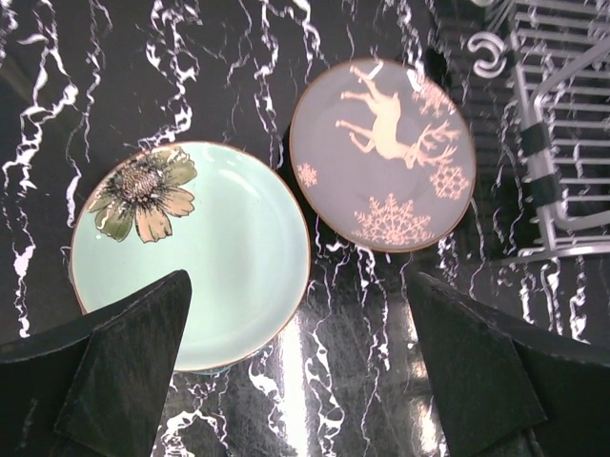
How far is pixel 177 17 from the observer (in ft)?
1.292

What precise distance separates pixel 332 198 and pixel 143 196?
17.7 centimetres

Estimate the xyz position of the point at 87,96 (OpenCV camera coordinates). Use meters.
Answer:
(-0.213, -0.131, 0.357)

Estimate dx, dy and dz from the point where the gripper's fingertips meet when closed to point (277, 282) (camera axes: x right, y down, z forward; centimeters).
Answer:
(-2.5, 2.8, 20.1)

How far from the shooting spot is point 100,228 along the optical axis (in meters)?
0.307

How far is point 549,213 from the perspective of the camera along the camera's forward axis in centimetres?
37.7

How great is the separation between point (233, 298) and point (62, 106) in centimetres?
24.5

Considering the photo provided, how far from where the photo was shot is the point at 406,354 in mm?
390

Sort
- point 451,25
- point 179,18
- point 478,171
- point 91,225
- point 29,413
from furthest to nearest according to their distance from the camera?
1. point 451,25
2. point 478,171
3. point 179,18
4. point 91,225
5. point 29,413

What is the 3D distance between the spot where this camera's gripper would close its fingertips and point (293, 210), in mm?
202

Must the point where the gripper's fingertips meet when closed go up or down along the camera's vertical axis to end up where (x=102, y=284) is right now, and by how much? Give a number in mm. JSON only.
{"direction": "down", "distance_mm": 24}

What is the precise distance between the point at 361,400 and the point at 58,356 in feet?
1.151

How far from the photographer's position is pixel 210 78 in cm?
39.0

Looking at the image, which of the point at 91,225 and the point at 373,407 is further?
the point at 373,407

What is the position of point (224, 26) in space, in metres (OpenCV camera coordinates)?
(-0.090, -0.227, 0.405)

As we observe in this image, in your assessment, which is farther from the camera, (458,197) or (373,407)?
(458,197)

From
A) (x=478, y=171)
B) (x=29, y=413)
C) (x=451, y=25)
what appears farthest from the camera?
(x=451, y=25)

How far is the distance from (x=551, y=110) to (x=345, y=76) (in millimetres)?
309

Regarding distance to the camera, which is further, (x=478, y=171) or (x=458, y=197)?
(x=478, y=171)

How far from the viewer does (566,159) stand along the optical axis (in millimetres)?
490

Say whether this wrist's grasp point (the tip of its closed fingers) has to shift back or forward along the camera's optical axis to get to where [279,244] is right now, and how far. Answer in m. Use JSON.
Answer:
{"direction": "forward", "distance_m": 0.207}

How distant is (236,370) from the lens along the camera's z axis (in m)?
0.347

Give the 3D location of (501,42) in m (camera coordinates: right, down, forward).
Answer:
(0.214, -0.208, 0.403)

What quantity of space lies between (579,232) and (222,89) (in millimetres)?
445

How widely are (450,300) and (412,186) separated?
315 mm

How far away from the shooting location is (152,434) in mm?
110

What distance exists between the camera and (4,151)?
0.331 m
